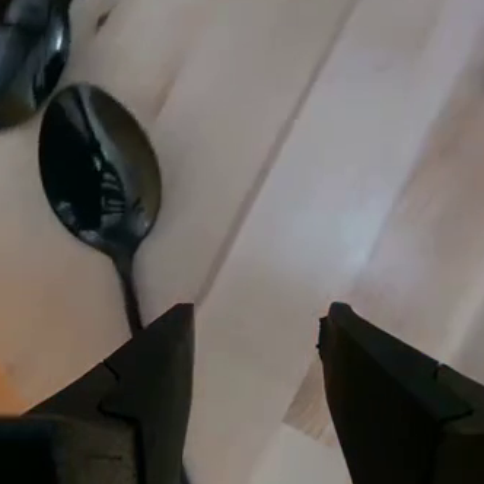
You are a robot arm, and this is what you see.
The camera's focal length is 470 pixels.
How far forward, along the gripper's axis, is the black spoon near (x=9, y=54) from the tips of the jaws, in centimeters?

7.3 centimeters

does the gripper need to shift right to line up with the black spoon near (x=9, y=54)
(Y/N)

N

